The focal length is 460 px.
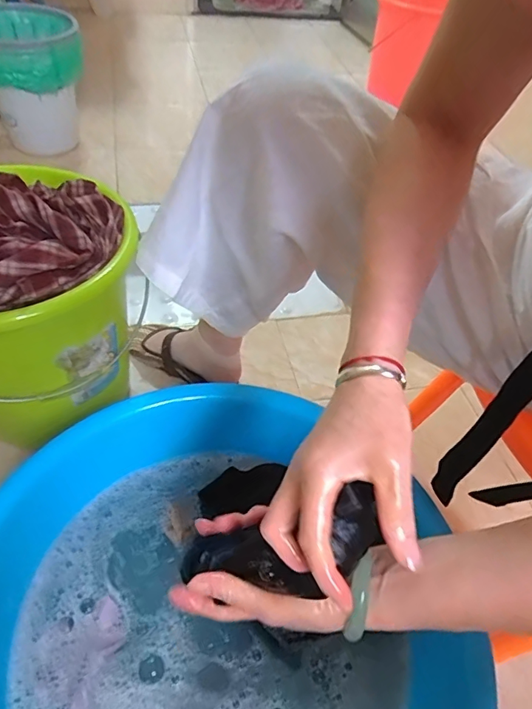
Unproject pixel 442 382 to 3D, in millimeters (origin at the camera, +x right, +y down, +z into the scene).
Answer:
(232, 37, 612)

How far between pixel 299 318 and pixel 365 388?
63.9 centimetres

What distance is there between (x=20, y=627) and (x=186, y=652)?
176mm

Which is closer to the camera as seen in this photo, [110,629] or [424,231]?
[424,231]

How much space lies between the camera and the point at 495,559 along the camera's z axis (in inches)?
11.17

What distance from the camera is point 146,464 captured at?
60.4 centimetres

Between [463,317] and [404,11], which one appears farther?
[404,11]

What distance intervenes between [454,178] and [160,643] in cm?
52.3

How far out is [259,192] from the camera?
0.46 metres

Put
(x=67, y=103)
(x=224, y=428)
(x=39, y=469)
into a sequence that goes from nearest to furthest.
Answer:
(x=39, y=469), (x=224, y=428), (x=67, y=103)

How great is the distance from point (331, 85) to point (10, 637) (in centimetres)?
62.3

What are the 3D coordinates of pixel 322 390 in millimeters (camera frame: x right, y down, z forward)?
(99, 63, 819)

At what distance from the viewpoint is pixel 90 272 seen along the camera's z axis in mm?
511

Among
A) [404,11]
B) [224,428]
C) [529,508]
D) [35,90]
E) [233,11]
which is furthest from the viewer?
[233,11]

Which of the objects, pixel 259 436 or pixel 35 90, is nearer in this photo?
pixel 259 436

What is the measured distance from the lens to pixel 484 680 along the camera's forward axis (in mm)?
412

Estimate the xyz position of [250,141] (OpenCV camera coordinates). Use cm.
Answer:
(-1.5, -20.1, 44.0)

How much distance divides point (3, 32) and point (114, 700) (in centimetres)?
132.2

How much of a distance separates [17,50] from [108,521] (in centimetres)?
100.9

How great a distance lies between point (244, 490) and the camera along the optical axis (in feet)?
1.89

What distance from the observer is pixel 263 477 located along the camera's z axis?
0.58 m

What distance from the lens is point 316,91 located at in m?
0.42

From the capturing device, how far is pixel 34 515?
500 mm
